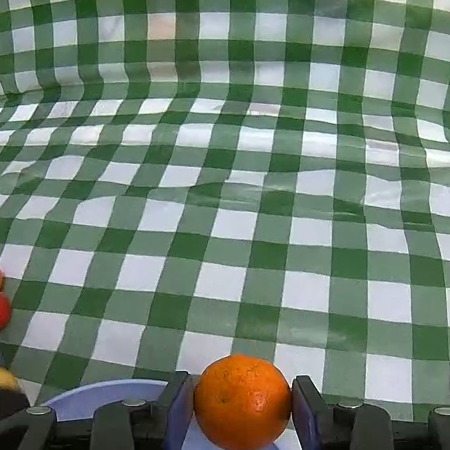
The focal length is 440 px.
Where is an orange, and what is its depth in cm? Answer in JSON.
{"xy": [241, 395], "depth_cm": 13.5}
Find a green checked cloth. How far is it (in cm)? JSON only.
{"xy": [390, 146], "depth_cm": 39.8}
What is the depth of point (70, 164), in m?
0.405
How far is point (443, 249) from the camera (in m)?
0.327
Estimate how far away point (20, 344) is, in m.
0.291
